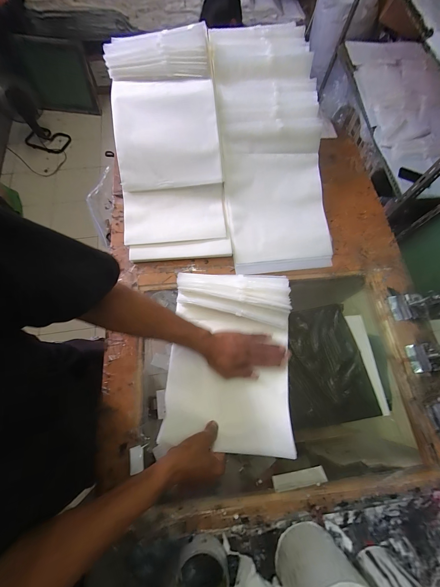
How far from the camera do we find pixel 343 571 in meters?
0.31

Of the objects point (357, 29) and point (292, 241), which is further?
point (357, 29)

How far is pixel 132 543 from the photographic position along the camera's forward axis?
0.41 m

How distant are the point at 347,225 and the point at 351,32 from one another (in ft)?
5.66

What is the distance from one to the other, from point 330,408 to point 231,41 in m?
0.91

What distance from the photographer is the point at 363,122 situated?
152.7cm

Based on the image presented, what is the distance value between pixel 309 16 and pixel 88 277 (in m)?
2.30

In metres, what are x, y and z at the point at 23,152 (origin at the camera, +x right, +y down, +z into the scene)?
(-1.286, -0.921, 1.567)

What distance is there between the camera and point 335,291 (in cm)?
68.8

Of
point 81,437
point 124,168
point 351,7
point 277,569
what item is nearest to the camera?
point 277,569

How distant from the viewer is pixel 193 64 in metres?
0.57

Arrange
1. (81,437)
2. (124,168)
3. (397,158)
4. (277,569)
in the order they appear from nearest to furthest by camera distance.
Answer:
(277,569) → (81,437) → (124,168) → (397,158)

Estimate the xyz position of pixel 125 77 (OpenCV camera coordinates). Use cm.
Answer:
(-23.0, -52.6, 58.5)

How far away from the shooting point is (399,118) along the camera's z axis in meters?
1.26

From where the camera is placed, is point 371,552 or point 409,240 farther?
point 409,240

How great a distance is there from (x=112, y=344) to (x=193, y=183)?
42.9 cm

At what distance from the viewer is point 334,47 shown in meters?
1.53

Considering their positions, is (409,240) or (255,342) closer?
(255,342)

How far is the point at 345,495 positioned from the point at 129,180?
0.81m

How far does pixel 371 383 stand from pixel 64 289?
613 mm

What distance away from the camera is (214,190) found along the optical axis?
1.995 ft

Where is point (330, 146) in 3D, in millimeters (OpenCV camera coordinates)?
(338, -450, 732)

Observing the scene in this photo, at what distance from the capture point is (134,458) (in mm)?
448
